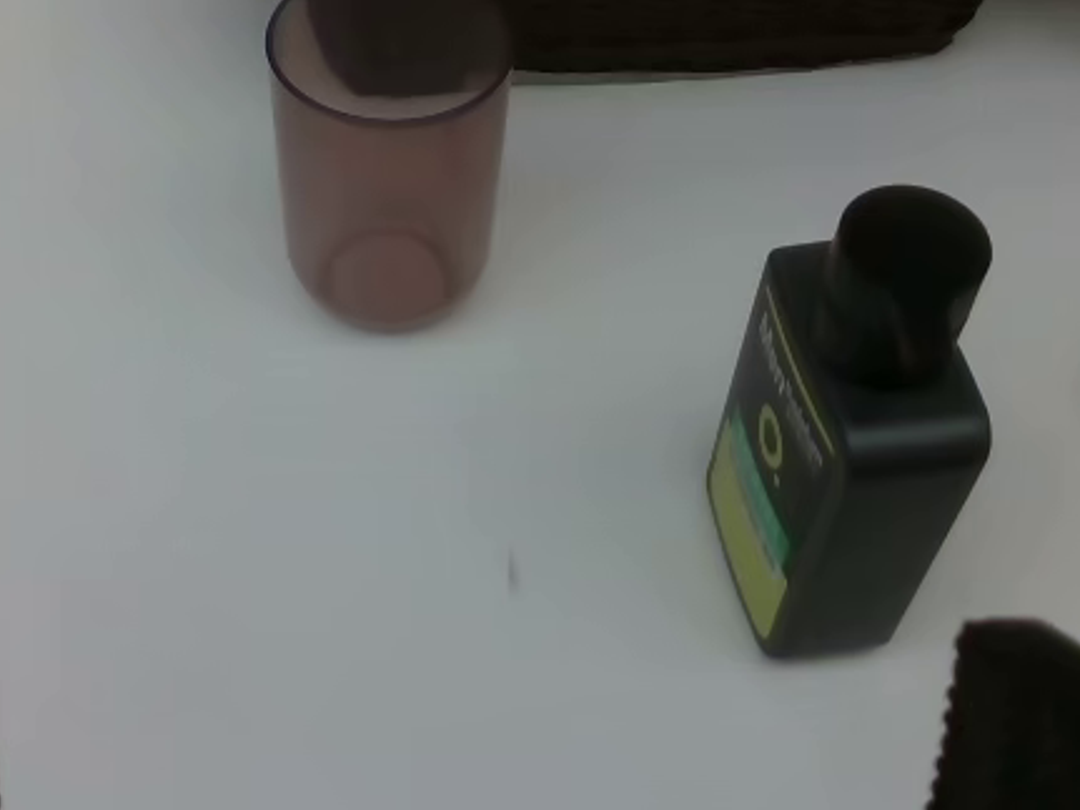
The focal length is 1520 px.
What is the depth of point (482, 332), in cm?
47.4
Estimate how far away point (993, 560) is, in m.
0.43
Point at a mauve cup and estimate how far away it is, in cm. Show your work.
Pixel: (389, 149)
Edge pixels: (276, 147), (502, 147)
Size in pixels = 502 - 276 = 226 px
Actual size: about 6.4 cm
Depth = focal length * actual size / size in pixels = 1520 * 6.4 / 226 = 43.0 cm
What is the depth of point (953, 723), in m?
0.12
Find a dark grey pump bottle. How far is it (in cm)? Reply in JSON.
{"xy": [850, 435], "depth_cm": 33.2}
